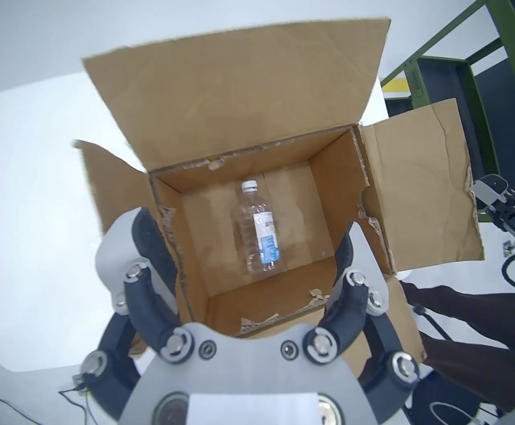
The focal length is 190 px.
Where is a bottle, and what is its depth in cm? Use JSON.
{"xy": [260, 229], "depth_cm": 34.2}
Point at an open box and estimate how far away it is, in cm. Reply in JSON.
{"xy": [237, 101], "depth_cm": 20.6}
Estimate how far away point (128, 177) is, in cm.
18.3
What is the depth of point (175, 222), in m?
0.291
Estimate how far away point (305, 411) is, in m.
0.046
